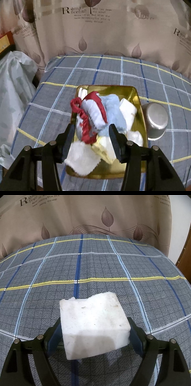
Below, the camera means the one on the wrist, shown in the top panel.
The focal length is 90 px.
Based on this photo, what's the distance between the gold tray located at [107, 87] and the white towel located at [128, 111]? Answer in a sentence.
Measured in 3D, the distance from the gold tray located at [107, 87] to the white towel located at [128, 111] is 9.2 cm.

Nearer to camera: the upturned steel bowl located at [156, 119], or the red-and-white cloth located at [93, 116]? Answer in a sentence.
Between the upturned steel bowl located at [156, 119] and the red-and-white cloth located at [93, 116], the one that comes first in depth is the red-and-white cloth.

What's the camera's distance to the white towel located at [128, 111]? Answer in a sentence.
From where the picture was taken, the white towel located at [128, 111] is about 21.9 cm away.

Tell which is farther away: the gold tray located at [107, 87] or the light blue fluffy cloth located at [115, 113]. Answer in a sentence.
Of the gold tray located at [107, 87] and the light blue fluffy cloth located at [115, 113], the one sitting further away is the gold tray.

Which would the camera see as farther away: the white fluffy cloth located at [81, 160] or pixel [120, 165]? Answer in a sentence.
From the camera's viewpoint, the farther of the white fluffy cloth located at [81, 160] and pixel [120, 165] is pixel [120, 165].

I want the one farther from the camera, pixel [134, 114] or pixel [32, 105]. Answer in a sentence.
For pixel [134, 114] versus pixel [32, 105], the deeper object is pixel [32, 105].

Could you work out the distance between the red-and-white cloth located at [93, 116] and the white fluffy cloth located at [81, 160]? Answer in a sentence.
The direct distance between the red-and-white cloth located at [93, 116] and the white fluffy cloth located at [81, 160] works out to 8.8 cm.

